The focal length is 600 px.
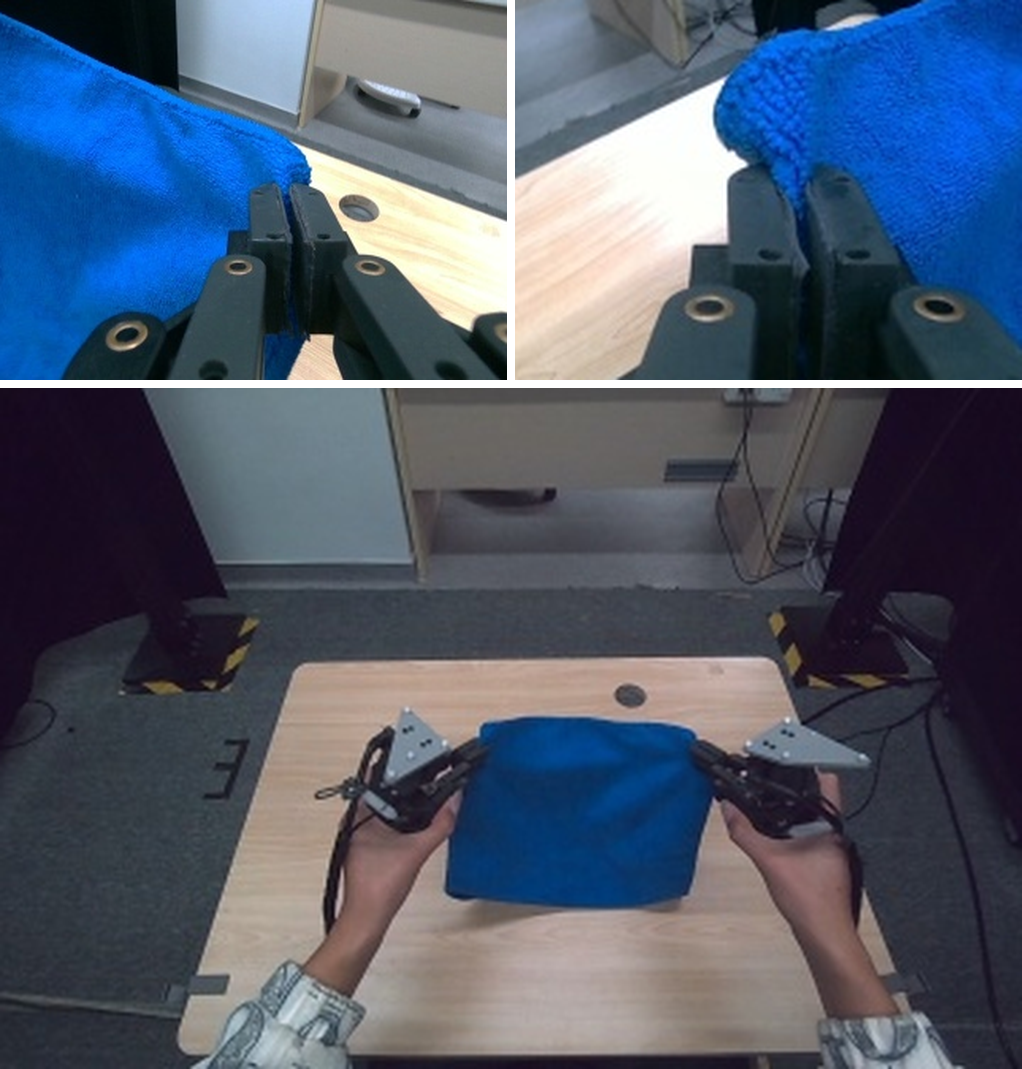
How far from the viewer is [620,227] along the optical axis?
42.5cm

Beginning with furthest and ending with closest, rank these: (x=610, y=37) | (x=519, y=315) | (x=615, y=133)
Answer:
(x=610, y=37), (x=615, y=133), (x=519, y=315)

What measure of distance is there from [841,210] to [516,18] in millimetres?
2300

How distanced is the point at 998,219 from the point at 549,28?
2101 millimetres

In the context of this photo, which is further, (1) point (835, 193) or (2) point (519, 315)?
(2) point (519, 315)

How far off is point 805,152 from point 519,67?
1916 mm

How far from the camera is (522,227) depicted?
1.404 ft

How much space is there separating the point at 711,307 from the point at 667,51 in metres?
1.794

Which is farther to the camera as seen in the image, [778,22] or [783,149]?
[778,22]

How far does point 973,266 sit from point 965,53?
59 millimetres

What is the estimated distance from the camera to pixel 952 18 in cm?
16.9

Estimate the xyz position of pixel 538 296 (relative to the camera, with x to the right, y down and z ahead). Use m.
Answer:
(-0.149, 0.068, 0.378)

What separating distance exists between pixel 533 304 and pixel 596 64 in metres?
1.563

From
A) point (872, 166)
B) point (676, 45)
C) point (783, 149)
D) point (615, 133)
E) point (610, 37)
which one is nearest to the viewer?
point (783, 149)

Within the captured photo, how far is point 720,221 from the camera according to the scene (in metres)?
0.425

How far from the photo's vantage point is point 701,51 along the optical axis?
1875 mm

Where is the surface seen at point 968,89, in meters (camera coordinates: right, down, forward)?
(0.054, -0.028, 0.167)

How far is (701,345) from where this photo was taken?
0.210ft

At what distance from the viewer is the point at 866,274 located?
0.257 ft

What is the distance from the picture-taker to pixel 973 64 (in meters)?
0.170

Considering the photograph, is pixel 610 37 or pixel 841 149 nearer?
pixel 841 149

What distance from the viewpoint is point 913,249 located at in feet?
0.458

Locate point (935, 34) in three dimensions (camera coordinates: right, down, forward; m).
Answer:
(0.045, -0.042, 0.164)
